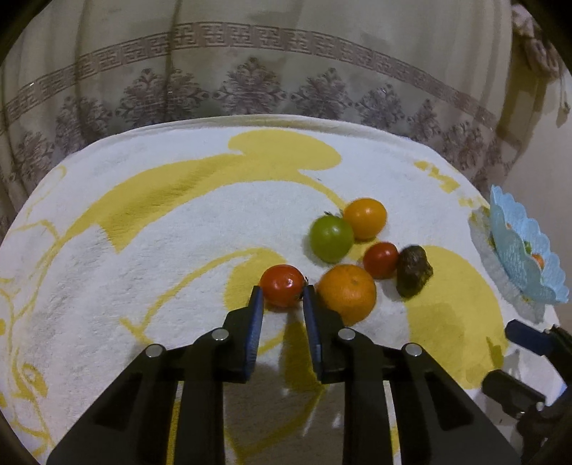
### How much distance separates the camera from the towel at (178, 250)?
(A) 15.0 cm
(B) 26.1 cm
A

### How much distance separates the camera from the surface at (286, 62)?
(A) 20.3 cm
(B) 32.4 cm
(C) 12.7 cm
B

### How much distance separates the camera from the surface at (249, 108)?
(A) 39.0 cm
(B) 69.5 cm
A

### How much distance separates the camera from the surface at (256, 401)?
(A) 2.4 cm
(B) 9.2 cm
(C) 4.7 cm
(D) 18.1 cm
B

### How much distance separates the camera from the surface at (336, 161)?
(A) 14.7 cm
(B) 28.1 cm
B

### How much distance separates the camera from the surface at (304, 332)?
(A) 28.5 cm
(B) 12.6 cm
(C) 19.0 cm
B

